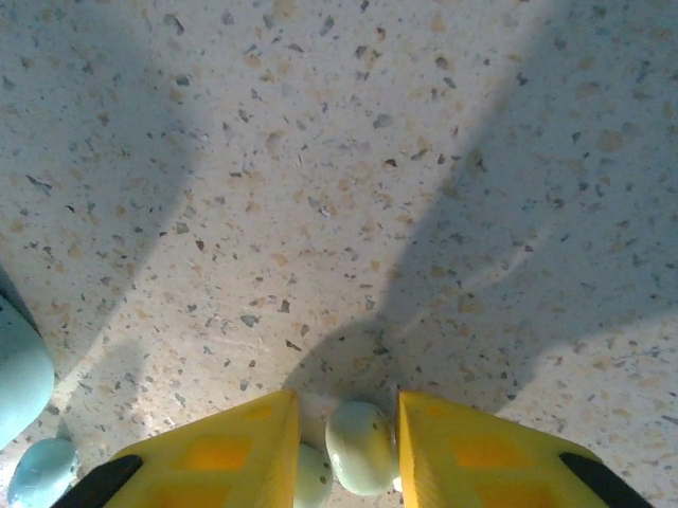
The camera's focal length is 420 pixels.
Taking depth into account, the point at (403, 339) and the pale mint earbud at (363, 445) are 2.5 centimetres apart.
Taking depth into account, the point at (58, 341) and the point at (366, 59) are 10.6 centimetres apart.
Taking depth into account, the point at (318, 398) and the point at (4, 218) are 9.1 centimetres apart.
Taking depth into account, the point at (464, 41) and the point at (662, 447) are 9.7 centimetres apart.
From the lens, the pale mint earbud at (363, 445) is about 9.3 centimetres away.
The point at (4, 218) lies at roughly 10.3 centimetres from the camera.
